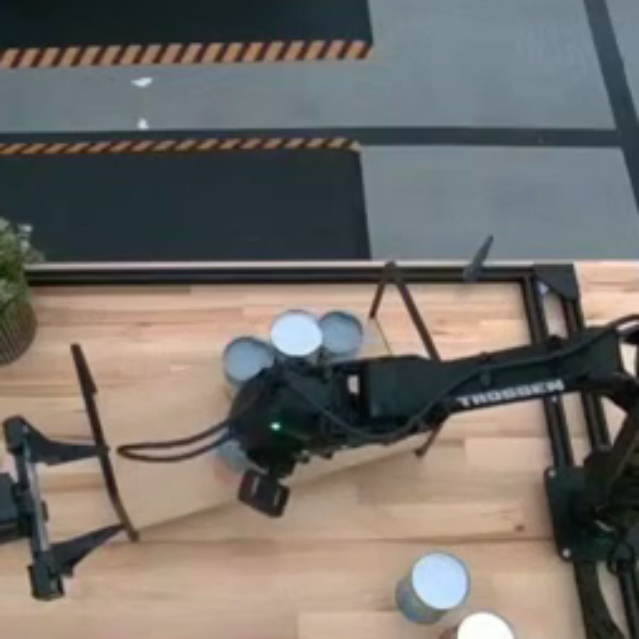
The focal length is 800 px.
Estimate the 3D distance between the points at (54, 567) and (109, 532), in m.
0.061
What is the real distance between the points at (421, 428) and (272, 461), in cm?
19.0
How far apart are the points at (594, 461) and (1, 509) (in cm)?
65.1
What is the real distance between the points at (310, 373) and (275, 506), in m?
0.162
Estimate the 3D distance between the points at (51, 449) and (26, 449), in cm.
2.9
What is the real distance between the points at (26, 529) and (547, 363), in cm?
50.4
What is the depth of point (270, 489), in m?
0.864
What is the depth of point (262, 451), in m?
0.897
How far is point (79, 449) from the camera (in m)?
0.802
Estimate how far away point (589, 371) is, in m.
0.668
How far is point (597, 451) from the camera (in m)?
0.918
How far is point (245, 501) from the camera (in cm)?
85.9
